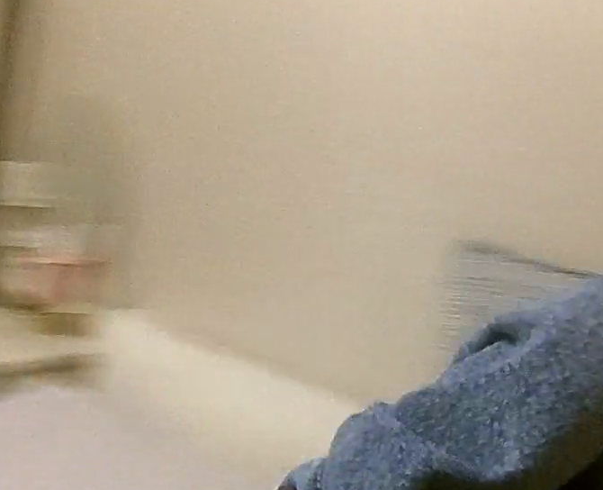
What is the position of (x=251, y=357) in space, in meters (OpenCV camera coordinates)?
(-0.097, 0.213, 1.285)

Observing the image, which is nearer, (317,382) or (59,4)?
(317,382)

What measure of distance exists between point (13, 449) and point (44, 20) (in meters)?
1.245

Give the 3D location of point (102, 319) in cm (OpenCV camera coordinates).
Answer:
(-48.4, 16.7, 158.0)

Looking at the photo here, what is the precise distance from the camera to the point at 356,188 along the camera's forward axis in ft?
3.736

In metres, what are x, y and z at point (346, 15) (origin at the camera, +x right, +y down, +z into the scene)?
(0.073, -0.410, 1.154)

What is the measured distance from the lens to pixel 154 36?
1.478 meters

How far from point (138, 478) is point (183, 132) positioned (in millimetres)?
716

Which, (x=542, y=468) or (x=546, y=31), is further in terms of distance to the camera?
(x=546, y=31)

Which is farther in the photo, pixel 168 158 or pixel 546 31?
pixel 168 158

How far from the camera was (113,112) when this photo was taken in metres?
1.571

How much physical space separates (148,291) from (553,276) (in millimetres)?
900

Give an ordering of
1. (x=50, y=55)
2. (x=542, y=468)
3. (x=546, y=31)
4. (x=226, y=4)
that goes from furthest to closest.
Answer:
(x=50, y=55), (x=226, y=4), (x=546, y=31), (x=542, y=468)

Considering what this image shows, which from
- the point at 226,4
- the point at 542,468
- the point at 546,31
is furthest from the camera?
the point at 226,4

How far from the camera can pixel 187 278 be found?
140.1 cm

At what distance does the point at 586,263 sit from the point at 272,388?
62.0cm

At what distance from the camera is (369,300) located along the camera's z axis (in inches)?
44.14

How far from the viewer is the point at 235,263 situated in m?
1.312

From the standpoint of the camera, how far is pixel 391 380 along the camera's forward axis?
42.89 inches

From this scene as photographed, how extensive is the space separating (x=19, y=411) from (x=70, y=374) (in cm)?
19.2

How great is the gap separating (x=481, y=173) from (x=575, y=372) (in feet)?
3.107

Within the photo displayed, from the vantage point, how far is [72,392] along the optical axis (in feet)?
4.545

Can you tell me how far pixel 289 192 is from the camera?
122.8 centimetres
